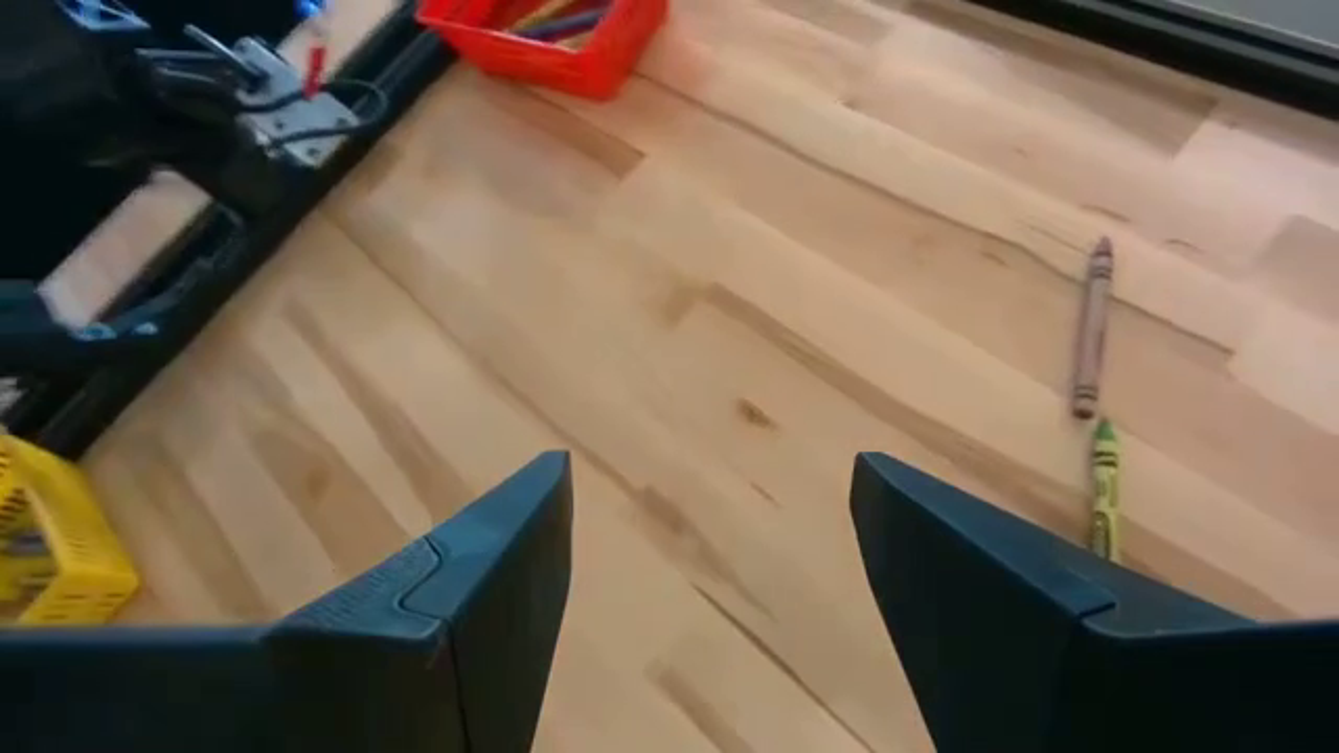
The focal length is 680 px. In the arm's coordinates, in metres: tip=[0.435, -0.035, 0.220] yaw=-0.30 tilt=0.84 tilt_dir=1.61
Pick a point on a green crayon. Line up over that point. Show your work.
Green crayon: pixel (1101, 486)
Spot straight below the gripper: (865, 610)
Error right in the picture ≈ 0.104 m
Error up in the picture ≈ 0.047 m
Picture right, in the arm's axes = (cos(yaw), sin(yaw)) = (cos(-0.30), sin(-0.30)) = (0.955, -0.296)
Picture up, in the arm's axes = (-sin(yaw), cos(yaw)) = (0.296, 0.955)
Move = error right × picture right + error up × picture up = 0.104 × (0.955, -0.296) + 0.047 × (0.296, 0.955) = (0.113, 0.014) m
Goal = tip + move = (0.435, -0.035) + (0.113, 0.014) = (0.548, -0.021) m
Length of the move = √(0.113² + 0.014²) = 0.114 m
Already lined up (within 0.02 m)? 0.114 ≥ 0.02, so no
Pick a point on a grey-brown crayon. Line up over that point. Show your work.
Grey-brown crayon: pixel (1091, 331)
Spot straight below the gripper: (865, 610)
Error right in the picture ≈ 0.116 m
Error up in the picture ≈ 0.120 m
Picture right, in the arm's axes = (cos(yaw), sin(yaw)) = (cos(-0.30), sin(-0.30)) = (0.955, -0.296)
Picture up, in the arm's axes = (-sin(yaw), cos(yaw)) = (0.296, 0.955)
Move = error right × picture right + error up × picture up = 0.116 × (0.955, -0.296) + 0.120 × (0.296, 0.955) = (0.146, 0.080) m
Goal = tip + move = (0.435, -0.035) + (0.146, 0.080) = (0.581, 0.045) m
Length of the move = √(0.146² + 0.080²) = 0.166 m
Already lined up (within 0.02 m)? 0.166 ≥ 0.02, so no
